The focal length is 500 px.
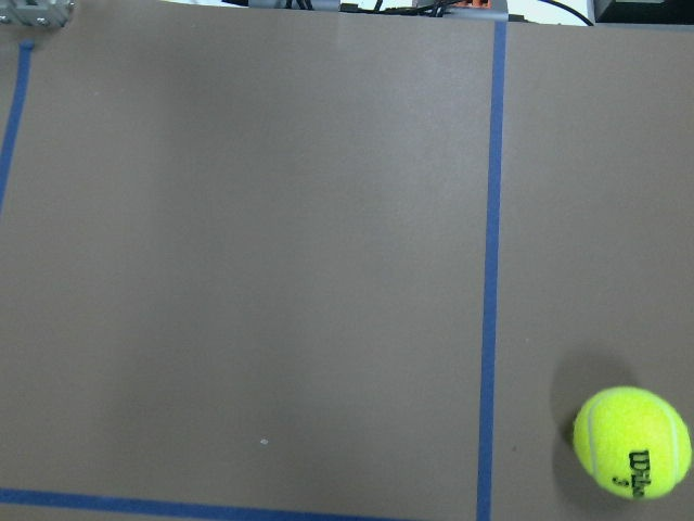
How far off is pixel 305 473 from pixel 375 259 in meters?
0.166

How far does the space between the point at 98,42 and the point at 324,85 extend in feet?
0.652

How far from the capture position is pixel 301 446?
1.202ft

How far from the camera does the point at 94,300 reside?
1.269ft

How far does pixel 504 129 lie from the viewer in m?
0.412

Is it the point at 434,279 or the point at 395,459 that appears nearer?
the point at 395,459

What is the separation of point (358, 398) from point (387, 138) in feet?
0.684

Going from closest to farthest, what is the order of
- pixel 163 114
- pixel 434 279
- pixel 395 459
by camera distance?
pixel 395 459 < pixel 434 279 < pixel 163 114

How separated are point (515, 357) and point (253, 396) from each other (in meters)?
0.199

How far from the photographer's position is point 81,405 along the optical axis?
37.2 centimetres

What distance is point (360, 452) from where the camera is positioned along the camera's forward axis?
365mm

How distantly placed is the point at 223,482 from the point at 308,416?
0.250 ft

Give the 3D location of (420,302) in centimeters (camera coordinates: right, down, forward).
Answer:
(5.6, 3.4, 38.6)

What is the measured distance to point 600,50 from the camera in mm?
425

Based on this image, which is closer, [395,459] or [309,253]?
[395,459]

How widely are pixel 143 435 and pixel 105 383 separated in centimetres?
4.9

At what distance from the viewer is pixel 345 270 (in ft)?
1.282

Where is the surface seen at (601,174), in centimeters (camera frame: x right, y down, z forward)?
(20.6, -6.8, 40.5)

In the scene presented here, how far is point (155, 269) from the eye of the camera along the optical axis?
0.391 m

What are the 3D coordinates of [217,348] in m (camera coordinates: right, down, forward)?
(-0.098, 0.068, 0.380)

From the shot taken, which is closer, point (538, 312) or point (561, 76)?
point (538, 312)

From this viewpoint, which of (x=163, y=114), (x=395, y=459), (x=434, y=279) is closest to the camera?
(x=395, y=459)

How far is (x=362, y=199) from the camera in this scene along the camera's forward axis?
402mm
